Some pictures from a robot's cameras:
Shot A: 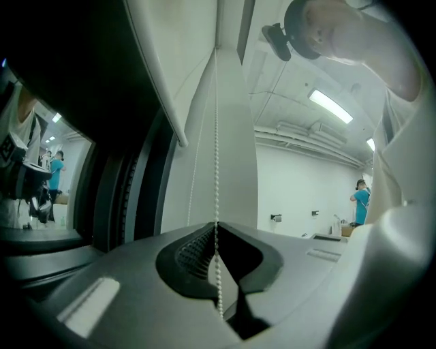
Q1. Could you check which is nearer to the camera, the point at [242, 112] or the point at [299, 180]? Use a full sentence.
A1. Checking the point at [242, 112] against the point at [299, 180], the one with less depth is the point at [242, 112].

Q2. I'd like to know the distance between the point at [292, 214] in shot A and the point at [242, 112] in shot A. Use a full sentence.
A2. The distance of the point at [292, 214] in shot A from the point at [242, 112] in shot A is about 234 cm.

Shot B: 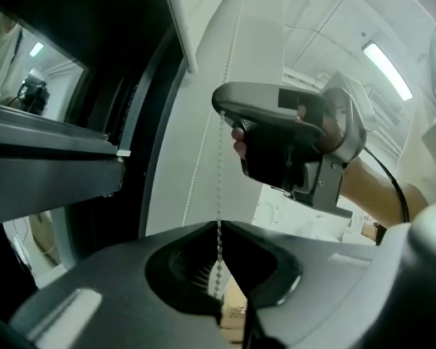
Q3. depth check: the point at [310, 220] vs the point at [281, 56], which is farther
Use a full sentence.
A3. Given the point at [310, 220] and the point at [281, 56], the farther one from the lens is the point at [310, 220].

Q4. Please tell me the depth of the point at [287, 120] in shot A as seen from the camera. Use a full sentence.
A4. The camera is separated from the point at [287, 120] in shot A by 173 cm.

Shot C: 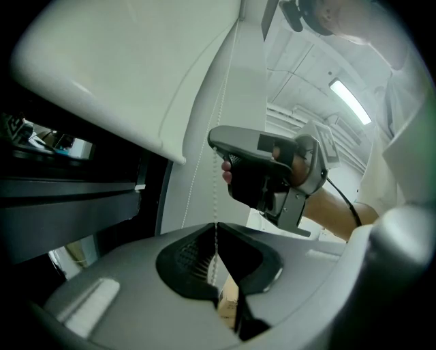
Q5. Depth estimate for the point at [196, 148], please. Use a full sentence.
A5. The estimated depth of the point at [196, 148] from the camera is 26 cm.

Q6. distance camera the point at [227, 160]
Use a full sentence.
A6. In camera coordinates, the point at [227, 160] has a depth of 15 cm.

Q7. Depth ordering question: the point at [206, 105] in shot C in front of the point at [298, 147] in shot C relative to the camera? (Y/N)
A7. N

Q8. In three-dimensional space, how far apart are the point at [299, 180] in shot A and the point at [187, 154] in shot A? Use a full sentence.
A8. The direct distance between the point at [299, 180] in shot A and the point at [187, 154] in shot A works out to 260 cm.

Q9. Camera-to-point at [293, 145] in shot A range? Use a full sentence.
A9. The point at [293, 145] in shot A sits 209 cm from the camera.

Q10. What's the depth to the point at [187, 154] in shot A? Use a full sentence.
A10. The distance from the camera to the point at [187, 154] in shot A comes out to 27 cm.

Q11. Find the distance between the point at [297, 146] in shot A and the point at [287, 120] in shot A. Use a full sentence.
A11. The 3D distance between the point at [297, 146] in shot A and the point at [287, 120] in shot A comes to 80 cm.

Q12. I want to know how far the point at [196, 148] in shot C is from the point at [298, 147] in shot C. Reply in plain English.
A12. Straight-line distance, the point at [196, 148] in shot C to the point at [298, 147] in shot C: 23 cm.

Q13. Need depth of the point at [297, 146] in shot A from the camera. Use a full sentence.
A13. Along the camera's viewing axis, the point at [297, 146] in shot A is 210 cm out.

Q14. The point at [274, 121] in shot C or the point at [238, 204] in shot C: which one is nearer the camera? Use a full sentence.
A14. Of the two, the point at [274, 121] in shot C and the point at [238, 204] in shot C, the one nearest the camera is the point at [238, 204] in shot C.

